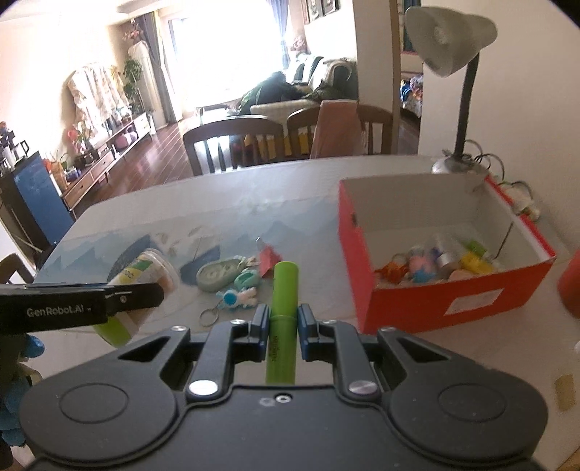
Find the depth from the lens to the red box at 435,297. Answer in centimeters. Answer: 23.9
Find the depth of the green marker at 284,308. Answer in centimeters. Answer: 12.9
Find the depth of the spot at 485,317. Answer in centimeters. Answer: 28.8
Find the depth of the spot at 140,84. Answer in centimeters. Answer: 344.9
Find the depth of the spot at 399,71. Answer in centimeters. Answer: 164.2
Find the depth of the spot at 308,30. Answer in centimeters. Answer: 306.0
